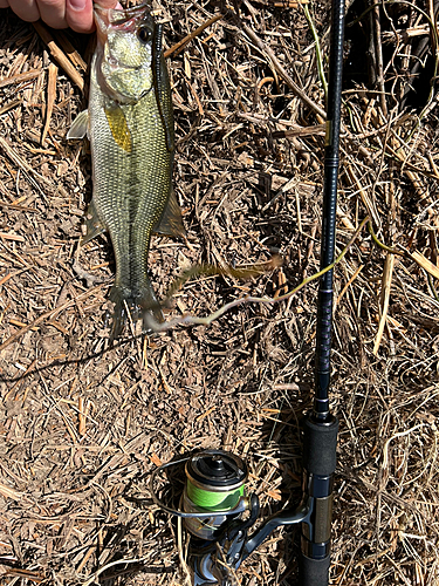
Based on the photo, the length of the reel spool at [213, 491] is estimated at 6.4 cm.
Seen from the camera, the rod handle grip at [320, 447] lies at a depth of 48.8 cm.
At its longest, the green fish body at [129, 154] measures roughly 22.0 cm.
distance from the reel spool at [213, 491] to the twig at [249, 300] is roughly 13.6 cm
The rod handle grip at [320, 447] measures 2.3 cm across.
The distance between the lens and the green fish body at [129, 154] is 48.4 cm.
